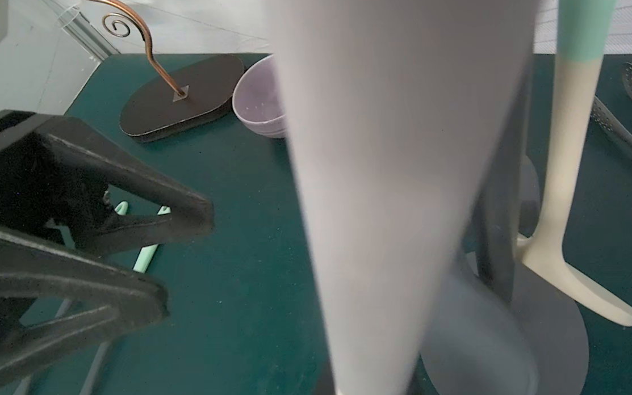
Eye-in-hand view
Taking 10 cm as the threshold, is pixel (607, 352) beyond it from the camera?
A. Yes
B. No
A.
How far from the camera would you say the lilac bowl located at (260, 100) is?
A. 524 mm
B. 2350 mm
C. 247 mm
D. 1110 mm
A.
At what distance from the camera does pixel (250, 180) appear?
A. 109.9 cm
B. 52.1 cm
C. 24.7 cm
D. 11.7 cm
B.
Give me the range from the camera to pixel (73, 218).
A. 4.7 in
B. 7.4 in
B.
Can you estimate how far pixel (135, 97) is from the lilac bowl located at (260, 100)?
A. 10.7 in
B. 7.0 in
A.
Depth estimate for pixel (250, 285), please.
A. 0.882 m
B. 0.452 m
B.
